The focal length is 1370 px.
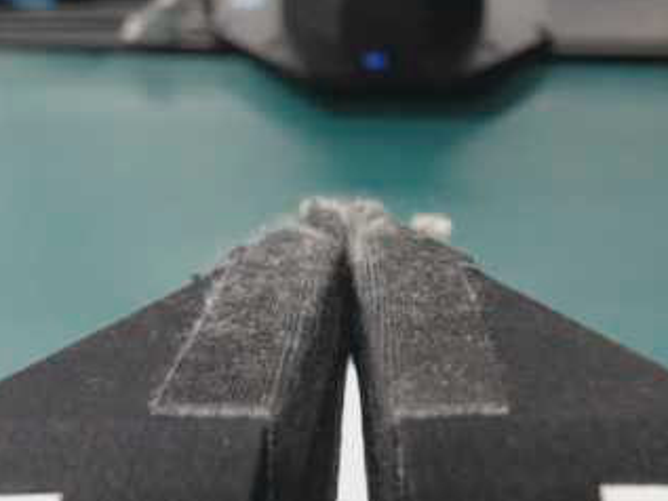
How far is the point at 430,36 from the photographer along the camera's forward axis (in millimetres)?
776

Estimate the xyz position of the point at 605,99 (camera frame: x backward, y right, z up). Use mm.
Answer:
(-795, 159, 88)

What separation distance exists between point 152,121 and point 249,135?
0.187ft

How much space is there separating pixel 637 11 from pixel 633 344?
1.118 ft

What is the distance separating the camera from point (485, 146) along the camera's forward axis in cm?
74.9

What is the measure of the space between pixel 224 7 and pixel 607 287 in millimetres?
324

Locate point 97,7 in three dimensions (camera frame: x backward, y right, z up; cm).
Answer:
(-88.1, -15.2, 15.7)

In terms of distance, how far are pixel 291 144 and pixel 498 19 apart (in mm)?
164

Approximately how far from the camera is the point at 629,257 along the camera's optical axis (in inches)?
26.02

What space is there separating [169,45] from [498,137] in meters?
0.212

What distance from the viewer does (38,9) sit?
2.873 ft

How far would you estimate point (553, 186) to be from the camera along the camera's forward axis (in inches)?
28.19

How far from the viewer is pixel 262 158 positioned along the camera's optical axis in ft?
2.414

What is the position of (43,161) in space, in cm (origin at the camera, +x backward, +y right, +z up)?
(-73.2, -15.4, 4.8)

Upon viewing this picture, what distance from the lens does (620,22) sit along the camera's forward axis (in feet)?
2.837

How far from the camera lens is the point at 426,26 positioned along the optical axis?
77.3 cm

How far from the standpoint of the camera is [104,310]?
62.4 centimetres

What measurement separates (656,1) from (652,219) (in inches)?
10.14
